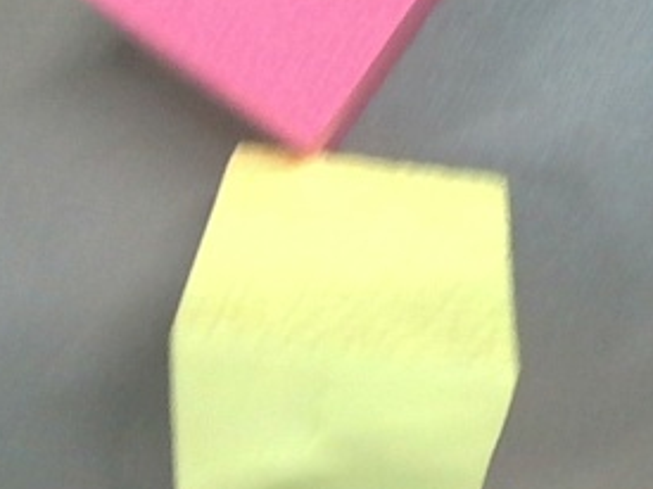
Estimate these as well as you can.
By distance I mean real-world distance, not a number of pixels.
The estimated distance from the spot at [72, 167] to the spot at [373, 350] is 119 millimeters.
The estimated distance from the spot at [17, 157] to the spot at [283, 290] is 109 millimeters.
The estimated distance from the spot at [27, 124] to the spot at [523, 240] is 132 millimeters.
From the look of it, the spot at [72, 167] is 243 millimeters from the camera.
The spot at [283, 290] appears at a camera distance of 168 millimeters.
The spot at [373, 350] and the spot at [138, 157] differ in depth, and the closer of them is the spot at [373, 350].
